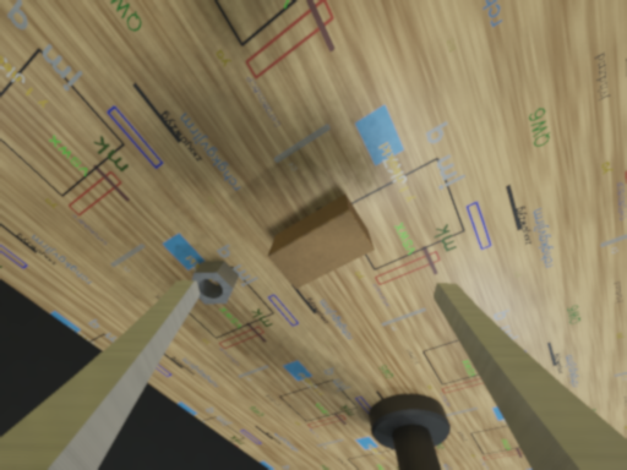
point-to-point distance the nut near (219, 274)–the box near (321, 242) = 4 in
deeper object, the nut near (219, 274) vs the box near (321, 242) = The nut
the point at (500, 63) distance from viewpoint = 5 in
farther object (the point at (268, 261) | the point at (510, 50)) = The point at (268, 261)
